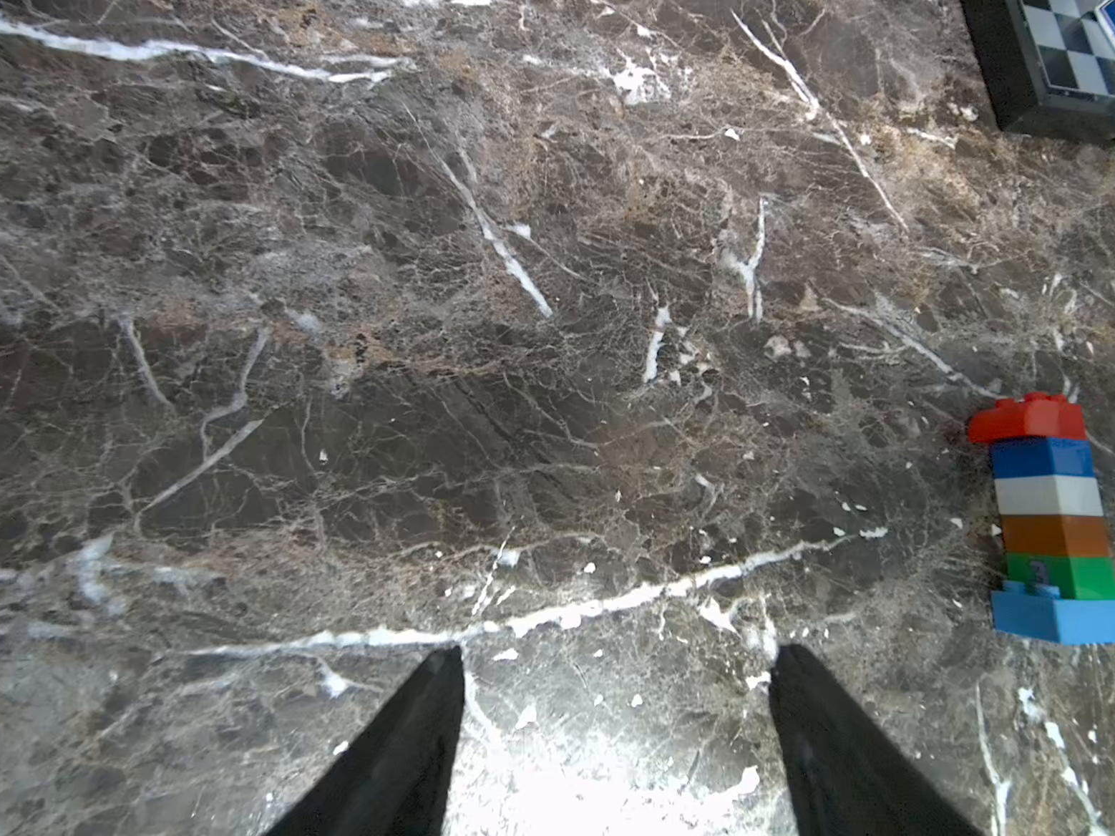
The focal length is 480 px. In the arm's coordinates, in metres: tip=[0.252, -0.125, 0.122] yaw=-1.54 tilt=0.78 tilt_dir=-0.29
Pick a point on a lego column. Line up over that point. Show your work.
Lego column: pixel (1063, 601)
Spot straight below the gripper: (529, 598)
Error right in the image ≈ 0.256 m
Error up in the image ≈ -0.008 m
Image right, in the arm's axes = (cos(yaw), sin(yaw)) = (cos(-1.54), sin(-1.54)) = (0.031, -1.000)
Image up, in the arm's axes = (-sin(yaw), cos(yaw)) = (1.000, 0.031)
Move = error right × image right + error up × image up = 0.256 × (0.031, -1.000) + (-0.008) × (1.000, 0.031) = (0.000, -0.256) m
New position = tip + move = (0.252, -0.125) + (0.000, -0.256) = (0.252, -0.381) m
Distance to move = √(0.000² + (-0.256)²) = 0.256 m
Lined up before the move (within 0.02 m)? 0.256 ≥ 0.02, so no
